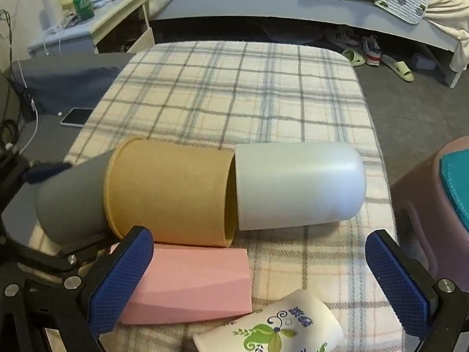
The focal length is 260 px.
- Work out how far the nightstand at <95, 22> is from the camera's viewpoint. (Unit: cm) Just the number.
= 64.5
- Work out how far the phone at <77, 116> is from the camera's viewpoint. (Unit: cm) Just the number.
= 57.6
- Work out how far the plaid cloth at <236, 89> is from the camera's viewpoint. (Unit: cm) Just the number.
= 34.4
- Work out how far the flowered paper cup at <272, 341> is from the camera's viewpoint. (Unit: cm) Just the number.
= 11.7
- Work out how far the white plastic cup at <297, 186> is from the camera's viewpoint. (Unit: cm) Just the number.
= 17.7
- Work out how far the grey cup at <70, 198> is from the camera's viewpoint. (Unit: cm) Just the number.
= 15.5
